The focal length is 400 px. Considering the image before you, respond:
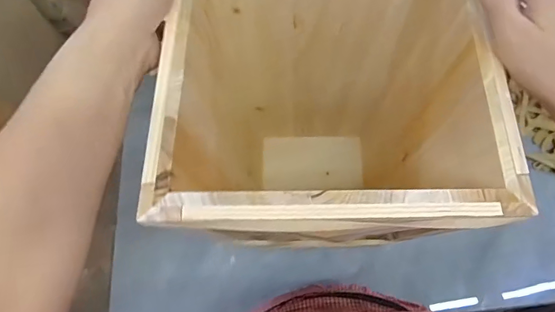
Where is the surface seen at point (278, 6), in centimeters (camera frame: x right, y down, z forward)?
(0.1, -15.8, 40.9)

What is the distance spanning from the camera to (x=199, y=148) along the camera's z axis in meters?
0.330

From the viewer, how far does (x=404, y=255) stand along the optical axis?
0.675 m

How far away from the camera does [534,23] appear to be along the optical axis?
0.260m

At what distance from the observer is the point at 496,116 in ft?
0.887

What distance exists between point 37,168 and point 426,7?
1.148ft

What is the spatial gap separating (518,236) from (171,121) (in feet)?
2.157

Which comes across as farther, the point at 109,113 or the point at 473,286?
the point at 473,286

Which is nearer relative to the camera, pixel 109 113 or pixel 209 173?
pixel 109 113

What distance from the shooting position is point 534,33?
10.19 inches

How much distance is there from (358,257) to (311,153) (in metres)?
0.195

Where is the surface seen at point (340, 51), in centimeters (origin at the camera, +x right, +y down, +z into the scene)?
(7.9, -12.9, 47.3)

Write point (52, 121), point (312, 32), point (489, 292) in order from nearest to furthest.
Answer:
point (52, 121)
point (312, 32)
point (489, 292)

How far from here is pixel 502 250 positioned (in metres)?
0.677

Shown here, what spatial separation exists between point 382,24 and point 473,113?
171 mm

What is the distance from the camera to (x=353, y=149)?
2.299 ft

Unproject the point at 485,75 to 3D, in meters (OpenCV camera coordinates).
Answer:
(0.156, -0.060, 0.280)

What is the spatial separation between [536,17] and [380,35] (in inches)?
7.57

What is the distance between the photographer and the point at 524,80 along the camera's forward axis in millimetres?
278

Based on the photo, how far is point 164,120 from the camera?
0.282 meters

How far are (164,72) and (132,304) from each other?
503 millimetres

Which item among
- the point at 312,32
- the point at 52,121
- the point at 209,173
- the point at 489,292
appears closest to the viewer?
the point at 52,121

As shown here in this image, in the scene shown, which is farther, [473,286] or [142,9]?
[473,286]
